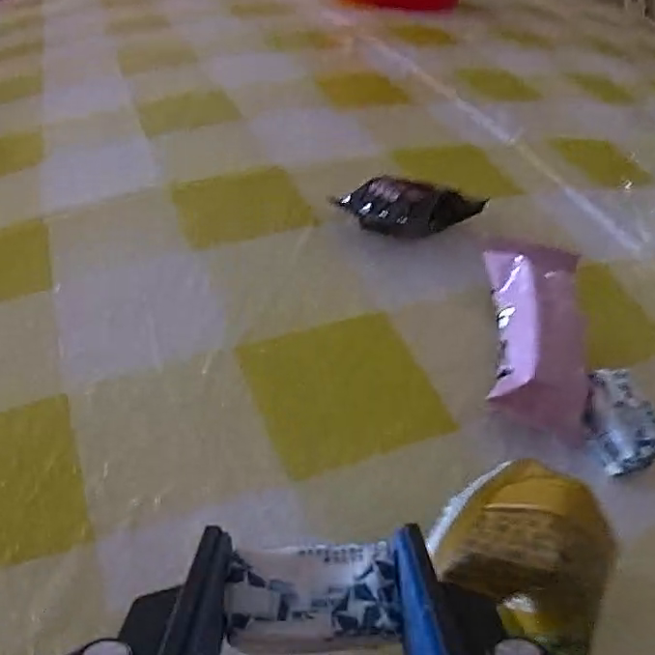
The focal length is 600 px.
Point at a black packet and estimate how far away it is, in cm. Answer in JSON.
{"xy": [389, 205], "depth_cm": 22.9}
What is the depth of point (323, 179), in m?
0.27
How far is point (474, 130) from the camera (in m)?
0.32
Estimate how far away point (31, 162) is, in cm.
27.7
